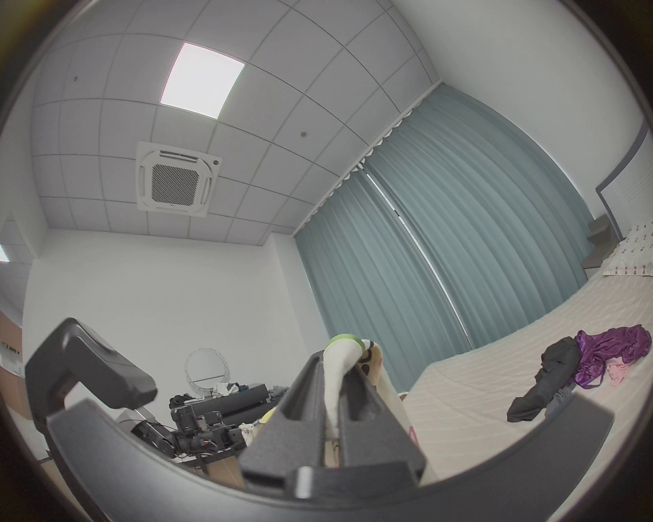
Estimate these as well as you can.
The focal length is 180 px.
Estimate the distance from the camera to pixel (199, 391). Use a full sentence. The camera is separated from pixel (199, 391) by 1.38 m.
Estimate the distance from the camera to pixel (185, 195). Use a full sentence. The camera is separated from pixel (185, 195) by 1.69 m.
Estimate the distance from the camera to pixel (397, 238). Use a full sentence. The camera is separated from pixel (397, 238) by 1.85 m.
Estimate the distance from the camera to pixel (431, 126). Use a full sentence. The camera is separated from pixel (431, 126) by 1.52 m.
Estimate the distance from the camera to pixel (198, 340). Use a full sentence. The camera is separated from pixel (198, 340) by 1.70 m.
Estimate the distance from the camera to pixel (337, 242). Use a full sentence. The camera is separated from pixel (337, 242) by 2.49 m.
